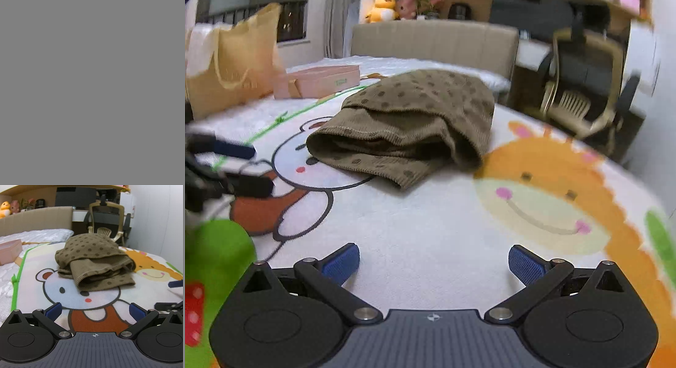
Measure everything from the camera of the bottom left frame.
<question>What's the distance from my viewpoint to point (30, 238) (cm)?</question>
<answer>I'd say 78.2cm.</answer>
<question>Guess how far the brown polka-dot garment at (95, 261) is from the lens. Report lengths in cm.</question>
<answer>The brown polka-dot garment at (95, 261) sits about 27.3cm away.</answer>
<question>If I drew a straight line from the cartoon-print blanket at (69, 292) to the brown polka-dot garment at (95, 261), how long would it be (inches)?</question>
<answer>4.2in or so.</answer>
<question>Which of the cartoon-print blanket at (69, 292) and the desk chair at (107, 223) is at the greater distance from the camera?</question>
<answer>The farther one is the desk chair.</answer>
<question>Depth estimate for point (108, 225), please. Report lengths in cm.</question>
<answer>Depth: 132.7cm.</answer>
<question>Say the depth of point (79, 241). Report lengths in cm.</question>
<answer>I'd estimate 31.1cm.</answer>
